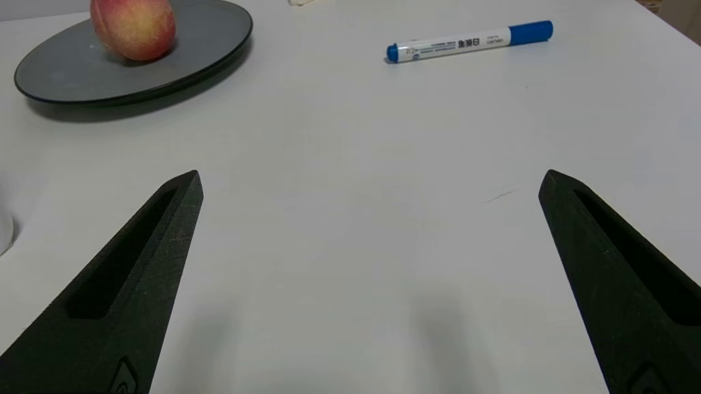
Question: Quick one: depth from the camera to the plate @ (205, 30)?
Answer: Its depth is about 0.485 meters.

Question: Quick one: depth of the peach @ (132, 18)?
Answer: Its depth is about 0.405 meters.

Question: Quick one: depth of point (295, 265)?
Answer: Its depth is about 0.258 meters.

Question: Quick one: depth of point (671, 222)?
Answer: Its depth is about 0.265 meters.

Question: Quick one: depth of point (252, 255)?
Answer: Its depth is about 0.265 meters.

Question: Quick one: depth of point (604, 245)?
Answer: Its depth is about 0.107 meters.

